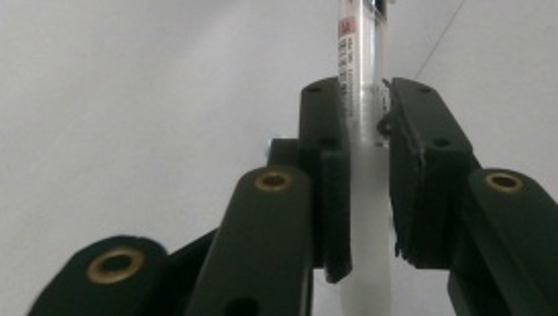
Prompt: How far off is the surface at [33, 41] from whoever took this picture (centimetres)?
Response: 21.4cm

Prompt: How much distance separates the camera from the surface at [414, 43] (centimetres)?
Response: 20.1cm

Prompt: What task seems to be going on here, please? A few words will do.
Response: Gripping a pen-like object

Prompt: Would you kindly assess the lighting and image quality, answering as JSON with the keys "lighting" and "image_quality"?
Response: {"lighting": "dim and fairly even", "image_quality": "slightly soft and grainy"}

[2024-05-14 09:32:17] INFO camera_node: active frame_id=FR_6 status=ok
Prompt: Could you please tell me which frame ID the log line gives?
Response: FR_6

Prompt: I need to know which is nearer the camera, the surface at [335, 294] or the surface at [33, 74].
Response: the surface at [335, 294]

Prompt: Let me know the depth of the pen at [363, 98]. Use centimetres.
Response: 9.1cm

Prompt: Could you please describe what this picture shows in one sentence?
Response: A black robotic gripper with brass-coloured fittings is positioned around a pale, translucent pen-like object with a printed label, against a plain light grey surface.

